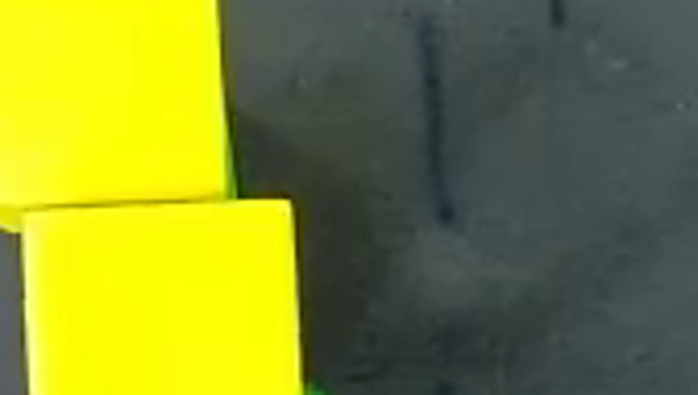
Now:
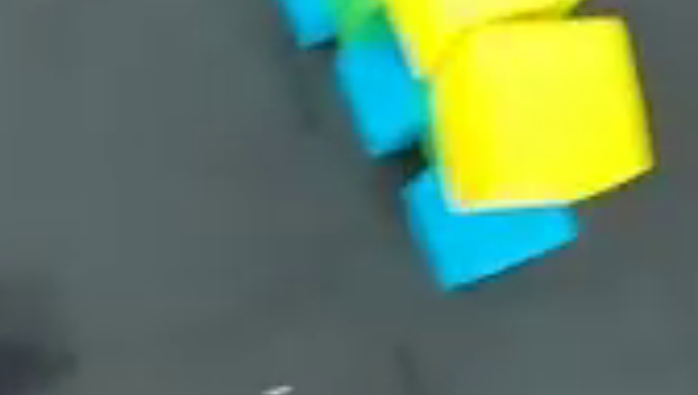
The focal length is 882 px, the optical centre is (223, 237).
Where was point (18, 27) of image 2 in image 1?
out of view
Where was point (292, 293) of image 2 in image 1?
out of view
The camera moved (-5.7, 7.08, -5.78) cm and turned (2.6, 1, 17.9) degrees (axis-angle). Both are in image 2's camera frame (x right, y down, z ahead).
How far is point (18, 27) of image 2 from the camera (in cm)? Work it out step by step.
Match in image 1: out of view, so can't triangulate
Estimated depth ≈ 24.2 cm
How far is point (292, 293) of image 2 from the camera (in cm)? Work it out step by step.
Match in image 1: out of view, so can't triangulate
Estimated depth ≈ 22.9 cm
